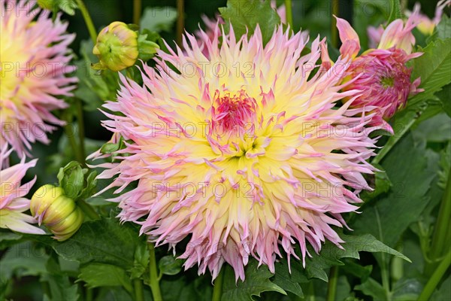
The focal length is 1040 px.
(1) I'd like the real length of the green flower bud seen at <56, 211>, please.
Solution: 0.031 m.
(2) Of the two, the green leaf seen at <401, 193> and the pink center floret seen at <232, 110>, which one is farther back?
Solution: The green leaf.
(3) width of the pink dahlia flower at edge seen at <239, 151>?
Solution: 0.147 m.
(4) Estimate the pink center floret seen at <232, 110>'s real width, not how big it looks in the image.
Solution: 0.024 m.
